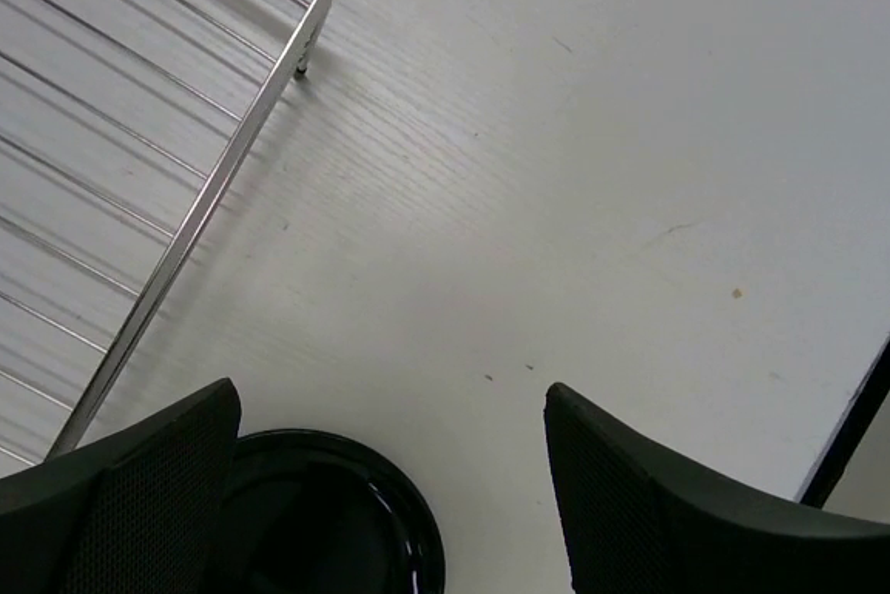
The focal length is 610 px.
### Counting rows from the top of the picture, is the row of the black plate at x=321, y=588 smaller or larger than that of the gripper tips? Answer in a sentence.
The row number is larger for the black plate at x=321, y=588.

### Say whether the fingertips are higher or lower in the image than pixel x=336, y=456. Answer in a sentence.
The fingertips are higher in the image.

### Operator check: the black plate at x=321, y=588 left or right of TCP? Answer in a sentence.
Horizontally, the black plate at x=321, y=588 is offset from the gripper to the left.

